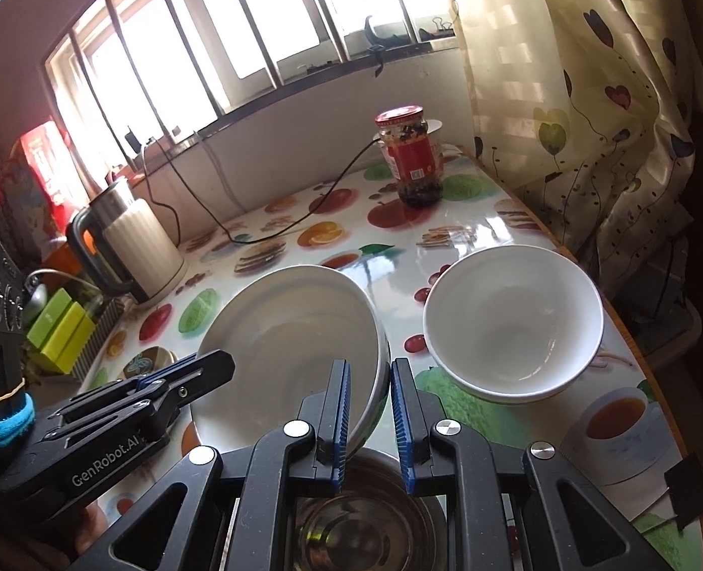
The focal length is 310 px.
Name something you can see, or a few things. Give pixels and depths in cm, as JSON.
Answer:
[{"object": "steel bowl", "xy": [362, 535], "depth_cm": 15.4}, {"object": "curtain", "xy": [593, 122], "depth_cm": 32.2}, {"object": "kettle", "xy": [135, 238], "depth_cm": 45.6}]

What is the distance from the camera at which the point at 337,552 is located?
14.9cm

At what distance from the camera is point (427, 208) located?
416mm

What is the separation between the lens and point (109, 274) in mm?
435

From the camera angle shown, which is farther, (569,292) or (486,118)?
(486,118)

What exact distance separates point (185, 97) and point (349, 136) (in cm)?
38.4

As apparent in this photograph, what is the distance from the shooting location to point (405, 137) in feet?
1.172

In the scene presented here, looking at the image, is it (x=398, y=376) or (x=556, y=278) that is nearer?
(x=398, y=376)

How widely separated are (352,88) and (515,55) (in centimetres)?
31.2

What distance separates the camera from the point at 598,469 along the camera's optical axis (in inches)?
4.86

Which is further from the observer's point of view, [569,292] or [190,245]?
[190,245]

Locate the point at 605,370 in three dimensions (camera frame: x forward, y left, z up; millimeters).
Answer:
(167, -189, -63)

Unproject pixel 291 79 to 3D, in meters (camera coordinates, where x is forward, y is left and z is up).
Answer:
(0.516, 0.126, 0.413)

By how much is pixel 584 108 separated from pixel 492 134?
6.91 inches

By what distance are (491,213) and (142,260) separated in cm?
57.4

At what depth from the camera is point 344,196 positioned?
0.542 metres

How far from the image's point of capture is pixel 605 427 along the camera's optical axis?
0.140 meters

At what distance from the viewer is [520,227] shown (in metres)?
0.312
